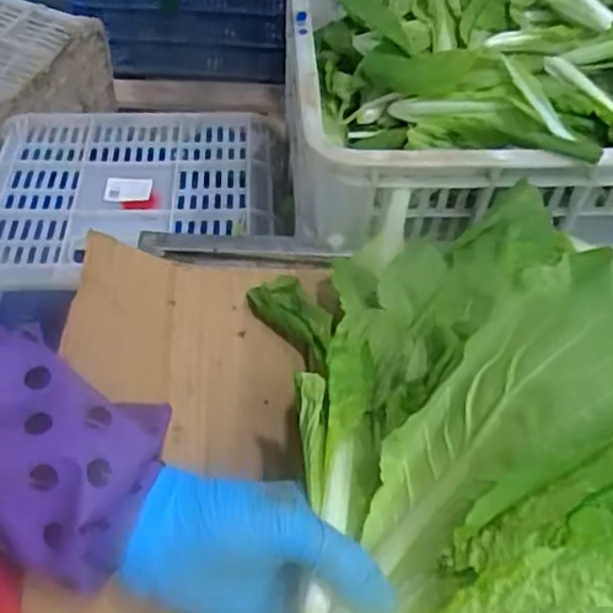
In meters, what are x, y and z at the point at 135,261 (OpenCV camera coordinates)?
(-0.131, -0.035, 0.542)

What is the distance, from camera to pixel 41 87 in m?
1.030

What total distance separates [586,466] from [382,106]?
0.494 metres

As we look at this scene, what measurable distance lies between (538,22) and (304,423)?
0.555 metres

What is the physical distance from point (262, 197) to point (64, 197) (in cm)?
25.3

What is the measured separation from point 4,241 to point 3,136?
0.671ft

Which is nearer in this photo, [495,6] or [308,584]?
[308,584]

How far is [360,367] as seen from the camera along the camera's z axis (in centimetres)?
41.0

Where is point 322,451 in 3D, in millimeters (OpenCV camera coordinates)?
(7, 72, 372)

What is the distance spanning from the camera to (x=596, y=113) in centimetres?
67.2

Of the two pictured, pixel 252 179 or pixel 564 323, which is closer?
pixel 564 323

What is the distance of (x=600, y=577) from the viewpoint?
0.274m

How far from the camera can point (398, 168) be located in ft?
1.962

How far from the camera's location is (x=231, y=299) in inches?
21.91

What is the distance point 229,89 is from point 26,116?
0.864 metres

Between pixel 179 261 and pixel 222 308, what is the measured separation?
0.065 metres

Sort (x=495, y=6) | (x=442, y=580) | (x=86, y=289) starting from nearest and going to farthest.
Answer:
1. (x=442, y=580)
2. (x=86, y=289)
3. (x=495, y=6)

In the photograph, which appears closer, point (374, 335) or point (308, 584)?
point (308, 584)

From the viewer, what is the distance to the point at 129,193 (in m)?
0.911

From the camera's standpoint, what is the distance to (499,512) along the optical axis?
0.304 metres

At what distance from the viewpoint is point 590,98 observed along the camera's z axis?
26.13 inches

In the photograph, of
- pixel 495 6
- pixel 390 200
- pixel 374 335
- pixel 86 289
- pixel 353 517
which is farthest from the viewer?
pixel 495 6

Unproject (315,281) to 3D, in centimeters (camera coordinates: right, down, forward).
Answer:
(0.6, -2.1, 58.2)
